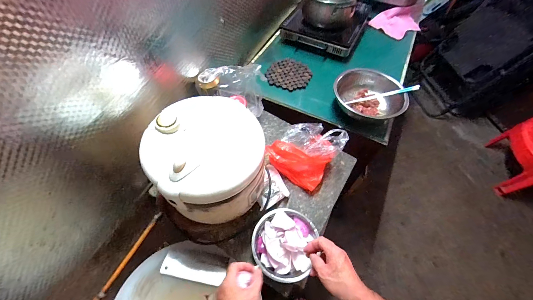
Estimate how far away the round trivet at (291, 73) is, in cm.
92.3
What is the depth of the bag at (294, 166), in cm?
67.6
